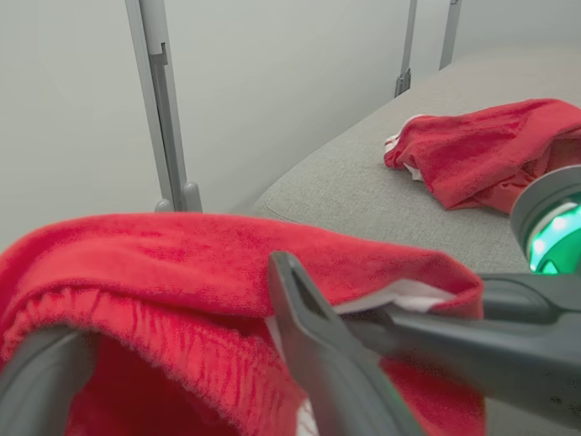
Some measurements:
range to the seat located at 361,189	51.2 centimetres
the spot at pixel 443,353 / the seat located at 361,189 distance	40.8 centimetres
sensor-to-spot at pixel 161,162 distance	72.0 centimetres
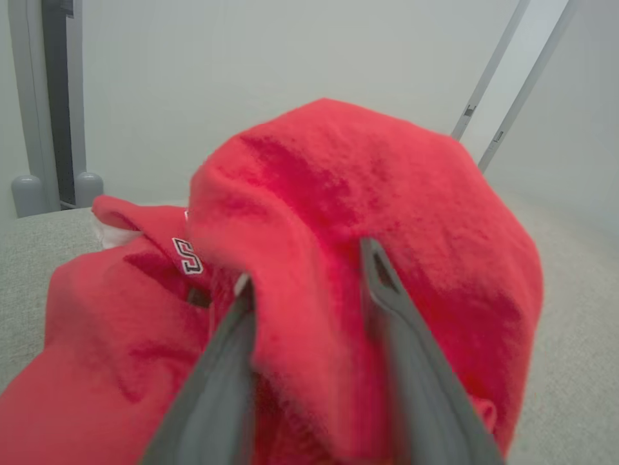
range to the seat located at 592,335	27.7 centimetres
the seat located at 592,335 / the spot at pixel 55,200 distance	73.5 centimetres
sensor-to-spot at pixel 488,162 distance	110.7 centimetres
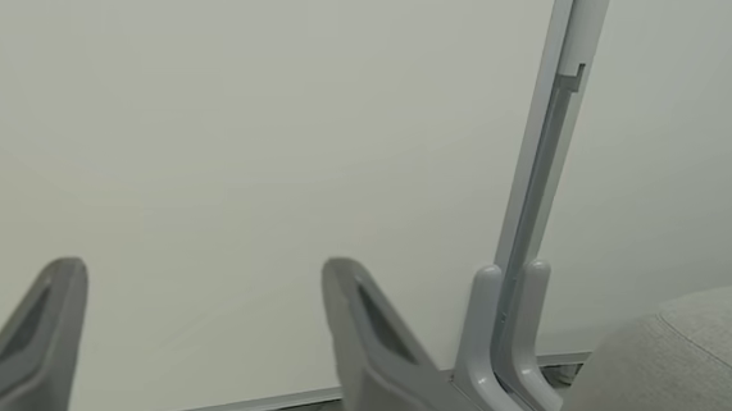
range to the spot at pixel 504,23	75.3 centimetres
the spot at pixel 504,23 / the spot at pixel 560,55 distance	10.1 centimetres
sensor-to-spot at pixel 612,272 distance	100.0 centimetres
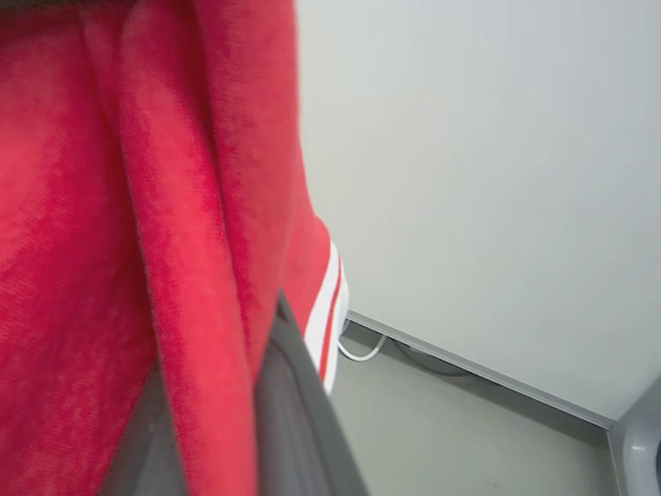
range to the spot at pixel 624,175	51.5 centimetres
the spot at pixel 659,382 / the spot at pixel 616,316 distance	10.9 centimetres
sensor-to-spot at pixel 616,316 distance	59.5 centimetres
